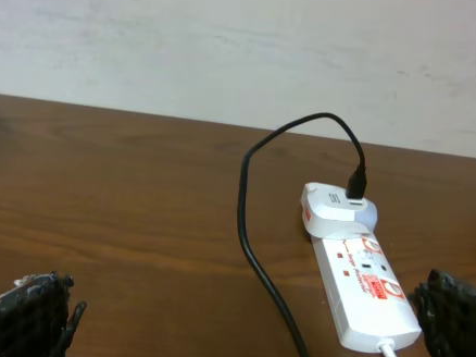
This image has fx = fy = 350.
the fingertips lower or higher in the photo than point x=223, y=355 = higher
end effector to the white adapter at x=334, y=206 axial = 22.6 centimeters
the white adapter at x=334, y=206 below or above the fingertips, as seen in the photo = above
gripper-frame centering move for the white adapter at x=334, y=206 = right by 9.2 centimeters; down by 9.4 centimeters
